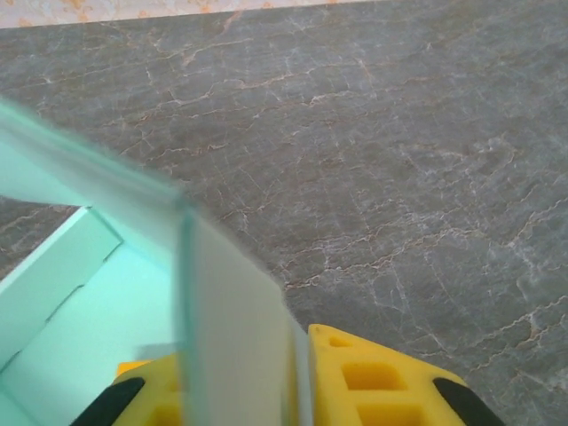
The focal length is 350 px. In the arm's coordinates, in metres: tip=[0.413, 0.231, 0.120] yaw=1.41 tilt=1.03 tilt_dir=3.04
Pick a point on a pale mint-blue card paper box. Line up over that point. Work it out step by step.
Pale mint-blue card paper box: at (137, 275)
Going straight down, the gripper lands at: (309, 385)
Offset right in the picture ≈ -0.106 m
Offset up in the picture ≈ 0.063 m
Picture right, in the arm's axes = (cos(yaw), sin(yaw)) = (cos(1.41), sin(1.41)) = (0.160, 0.987)
Picture up, in the arm's axes = (-sin(yaw), cos(yaw)) = (-0.987, 0.160)
Move = offset right · picture right + offset up · picture up = -0.106 · (0.160, 0.987) + 0.063 · (-0.987, 0.160) = (-0.079, -0.095) m
Goal = tip + move = (0.413, 0.231) + (-0.079, -0.095) = (0.334, 0.136) m
Length of the move = √((-0.079)² + (-0.095)²) = 0.124 m
Lined up already (within 0.02 m)? 0.124 ≥ 0.02, so no
